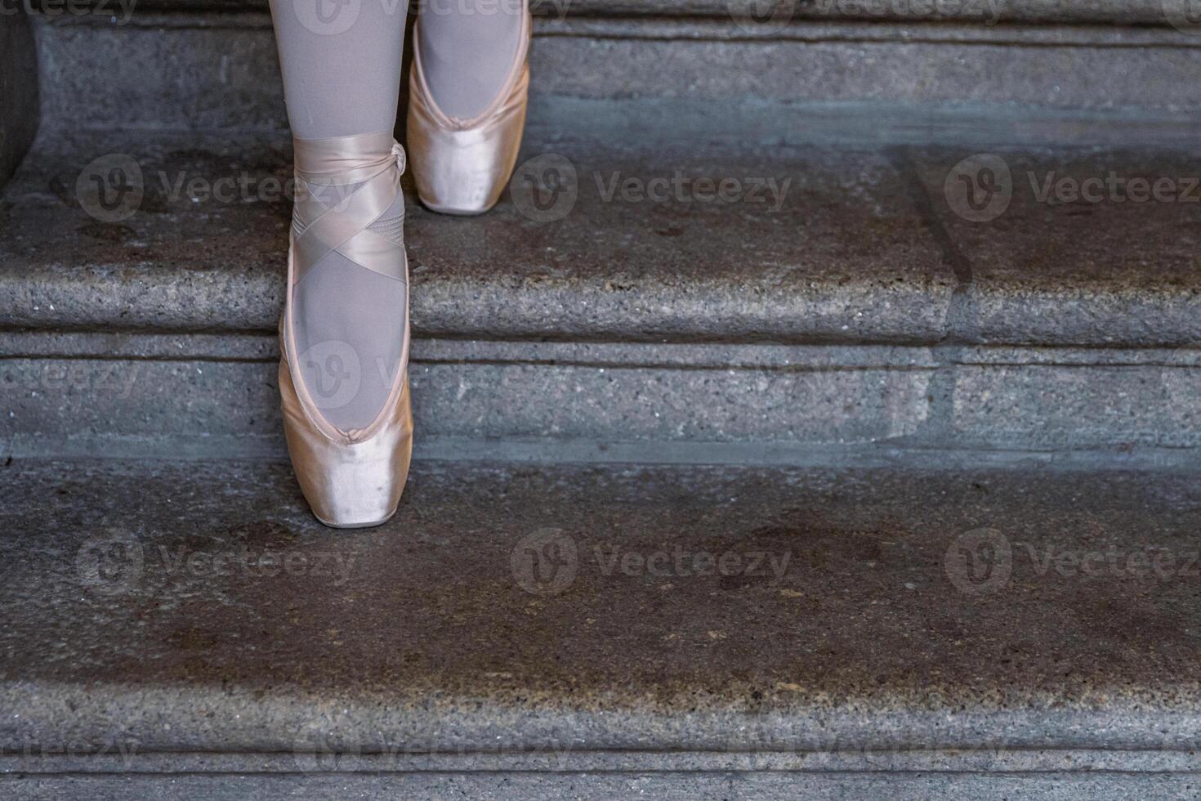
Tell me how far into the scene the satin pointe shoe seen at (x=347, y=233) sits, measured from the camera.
~39.3 in

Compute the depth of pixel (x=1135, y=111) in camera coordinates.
~51.4 in

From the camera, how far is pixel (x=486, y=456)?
~44.0 in

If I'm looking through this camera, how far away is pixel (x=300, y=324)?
~39.8 in

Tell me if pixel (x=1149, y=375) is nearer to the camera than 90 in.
Yes

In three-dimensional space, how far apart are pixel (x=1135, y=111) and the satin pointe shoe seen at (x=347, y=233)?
~25.0 in

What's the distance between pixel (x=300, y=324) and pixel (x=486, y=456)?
~6.5 in

